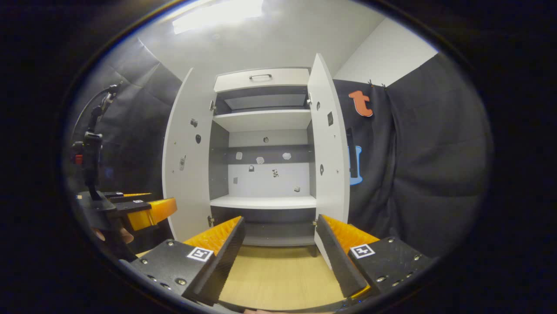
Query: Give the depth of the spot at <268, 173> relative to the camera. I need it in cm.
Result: 75.8
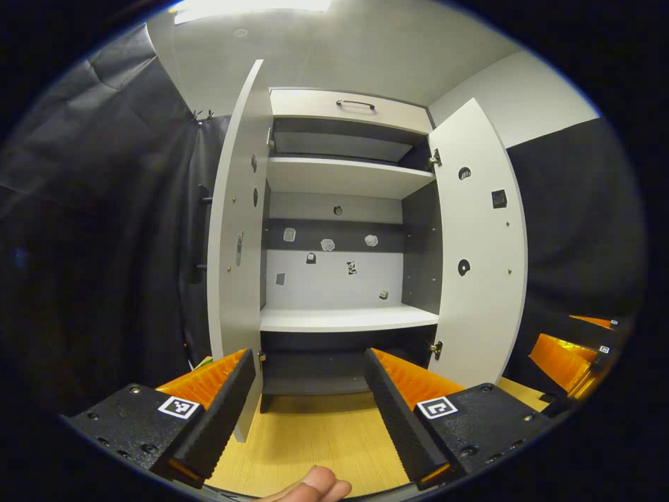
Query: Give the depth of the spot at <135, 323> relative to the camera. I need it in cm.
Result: 47.1
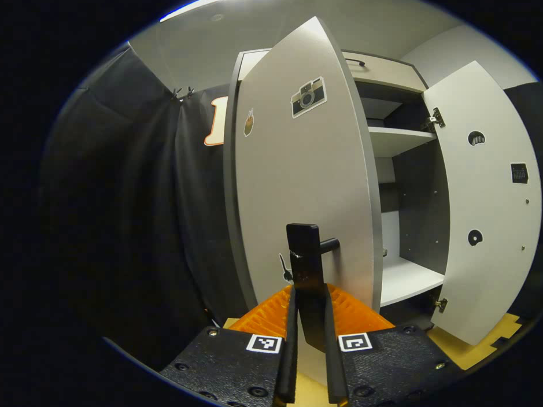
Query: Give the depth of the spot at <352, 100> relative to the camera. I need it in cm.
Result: 10.4
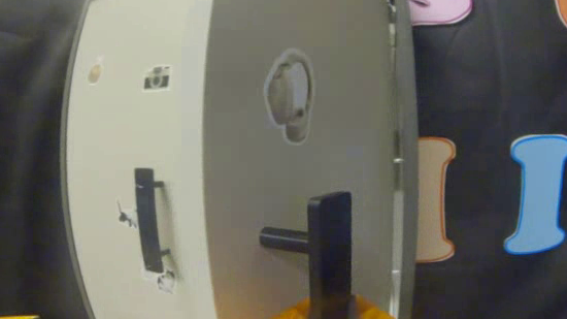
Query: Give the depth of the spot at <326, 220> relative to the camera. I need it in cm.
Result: 10.9
